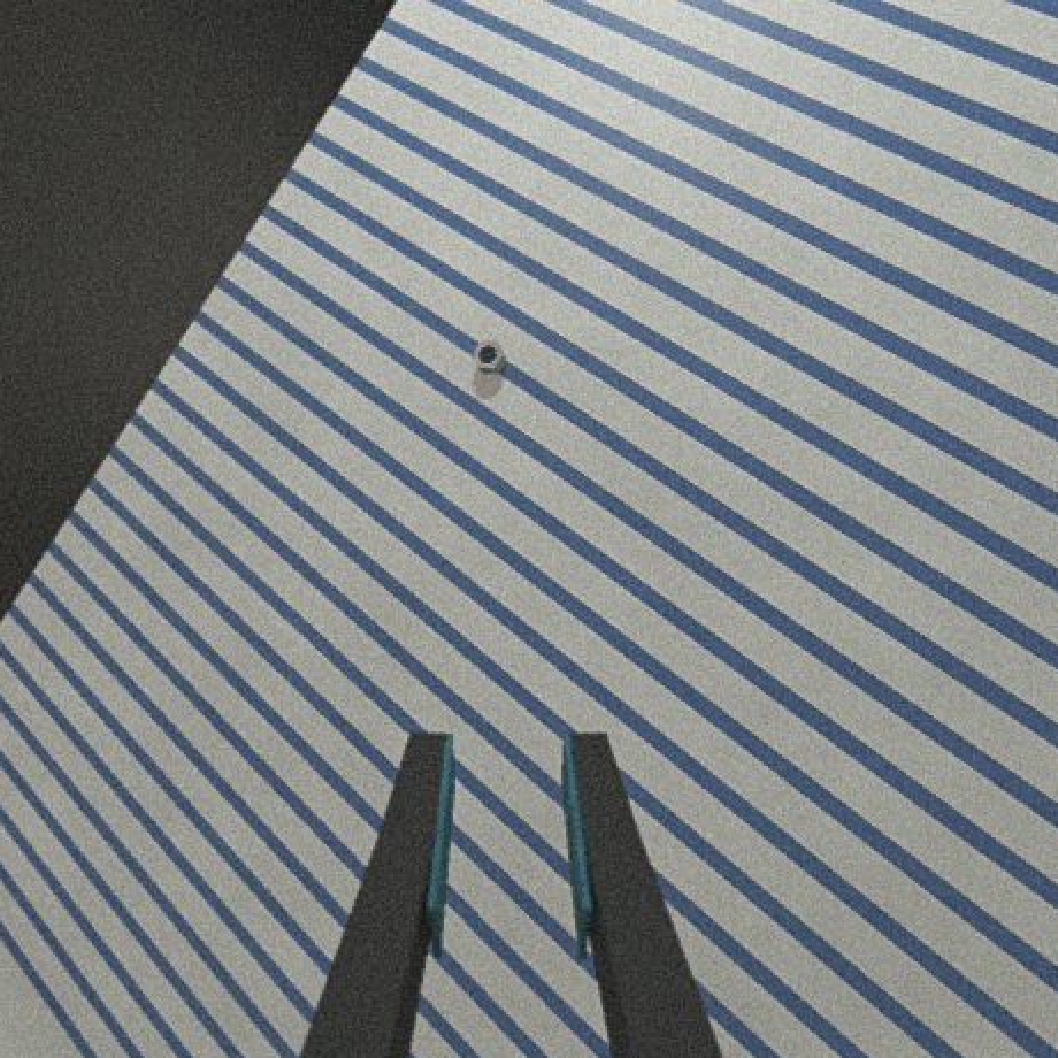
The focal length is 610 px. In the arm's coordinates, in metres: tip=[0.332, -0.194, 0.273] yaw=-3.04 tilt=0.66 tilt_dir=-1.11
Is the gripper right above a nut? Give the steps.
Nut: pixel (484, 350)
Where the gripper would land if it went straight down: (614, 658)
Gap right in the picture ≈ -0.069 m
Gap up in the picture ≈ 0.174 m
Picture right, in the arm's axes = (cos(yaw), sin(yaw)) = (cos(-3.04), sin(-3.04)) = (-0.995, -0.101)
Picture up, in the arm's axes = (-sin(yaw), cos(yaw)) = (0.101, -0.995)
Move = gap right × picture right + gap up × picture up = -0.069 × (-0.995, -0.101) + 0.174 × (0.101, -0.995) = (0.086, -0.166) m
Target = tip + move = (0.332, -0.194) + (0.086, -0.166) = (0.418, -0.360) m
Distance to move = √(0.086² + (-0.166)²) = 0.187 m
Lined up (within 0.02 m)? 0.187 ≥ 0.02, so no
